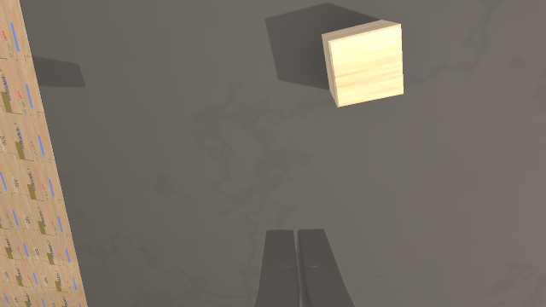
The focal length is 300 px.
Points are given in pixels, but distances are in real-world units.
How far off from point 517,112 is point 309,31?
0.501ft

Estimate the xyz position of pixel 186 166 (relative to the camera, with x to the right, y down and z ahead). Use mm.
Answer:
(-68, 10, 234)

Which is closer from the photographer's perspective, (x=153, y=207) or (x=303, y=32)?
(x=303, y=32)

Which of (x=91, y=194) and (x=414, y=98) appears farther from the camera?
(x=91, y=194)

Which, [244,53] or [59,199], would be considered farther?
[59,199]

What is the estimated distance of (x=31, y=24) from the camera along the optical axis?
0.190m

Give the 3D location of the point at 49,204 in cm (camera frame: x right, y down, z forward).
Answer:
(-82.8, 18.8, 109.8)

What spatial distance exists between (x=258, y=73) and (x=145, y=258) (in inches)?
8.20

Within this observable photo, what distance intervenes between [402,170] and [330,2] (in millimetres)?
131

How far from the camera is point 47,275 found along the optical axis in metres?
1.280

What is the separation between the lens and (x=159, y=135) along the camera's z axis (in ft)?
0.728

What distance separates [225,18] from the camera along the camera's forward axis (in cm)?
18.3

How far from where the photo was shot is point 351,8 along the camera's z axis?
0.177 meters

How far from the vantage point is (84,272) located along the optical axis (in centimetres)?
29.6

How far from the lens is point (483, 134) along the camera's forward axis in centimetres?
21.0

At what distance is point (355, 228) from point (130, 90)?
206mm

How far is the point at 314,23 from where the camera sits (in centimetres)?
18.2
